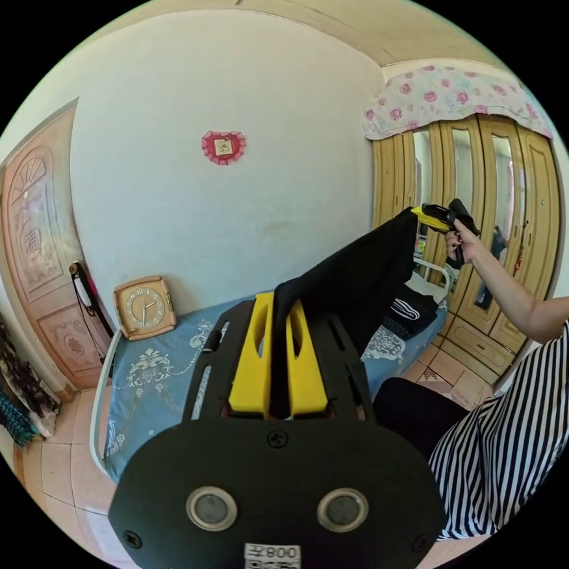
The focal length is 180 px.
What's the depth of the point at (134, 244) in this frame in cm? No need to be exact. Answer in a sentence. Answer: The depth is 93 cm.
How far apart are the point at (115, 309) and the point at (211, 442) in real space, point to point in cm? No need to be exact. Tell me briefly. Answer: About 138 cm, straight-line.
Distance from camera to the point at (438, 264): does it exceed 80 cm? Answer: Yes.
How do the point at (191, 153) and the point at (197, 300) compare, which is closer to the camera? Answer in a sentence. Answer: The point at (191, 153) is in front.
